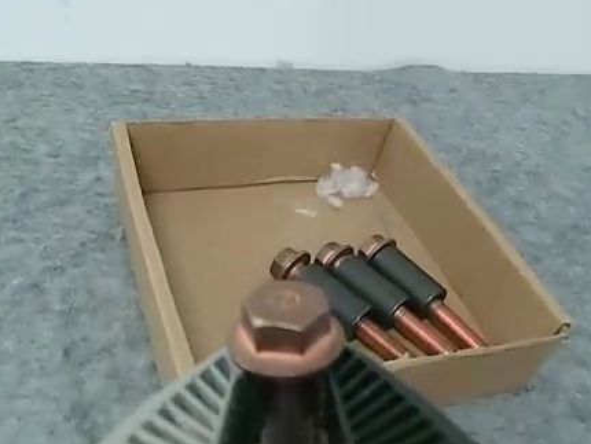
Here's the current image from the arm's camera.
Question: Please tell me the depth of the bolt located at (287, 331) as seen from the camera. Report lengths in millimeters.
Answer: 110mm

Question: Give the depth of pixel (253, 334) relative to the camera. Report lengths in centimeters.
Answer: 11.3cm

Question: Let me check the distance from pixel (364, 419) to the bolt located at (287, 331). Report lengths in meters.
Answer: 0.021m

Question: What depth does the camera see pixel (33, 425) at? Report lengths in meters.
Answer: 0.252m

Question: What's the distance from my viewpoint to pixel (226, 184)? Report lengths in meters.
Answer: 0.396m

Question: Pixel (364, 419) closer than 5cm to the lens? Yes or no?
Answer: no

